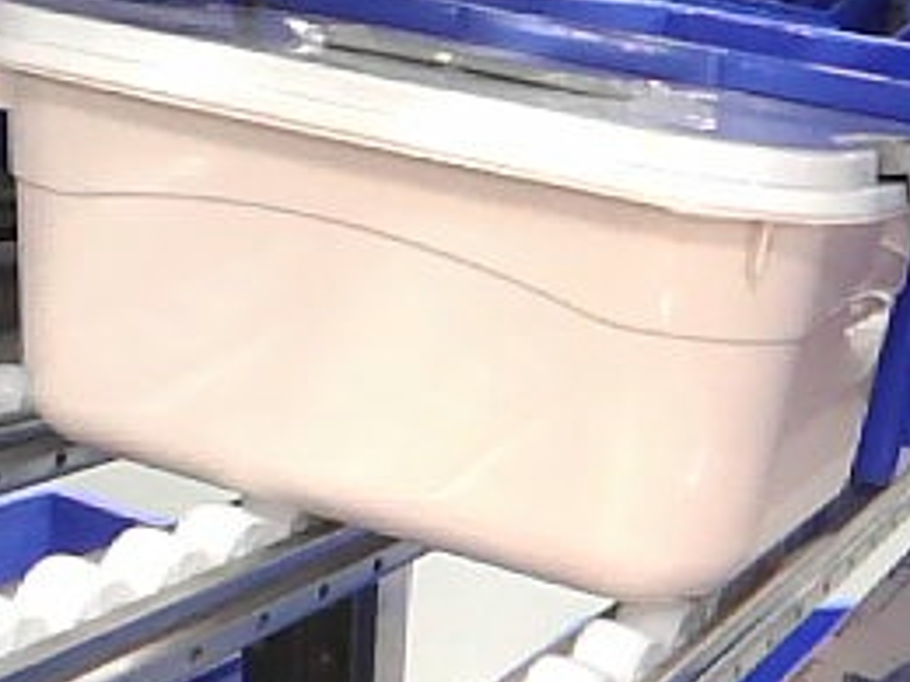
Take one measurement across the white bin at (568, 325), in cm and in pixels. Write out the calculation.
Real size ≈ 28.9 cm
Edge pixels: (24, 228), (868, 379)
Apparent size = √((868 − 24)² + (379 − 228)²) = 857 px
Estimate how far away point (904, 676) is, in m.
0.521
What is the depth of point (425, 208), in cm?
52.3
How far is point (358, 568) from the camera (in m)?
0.588
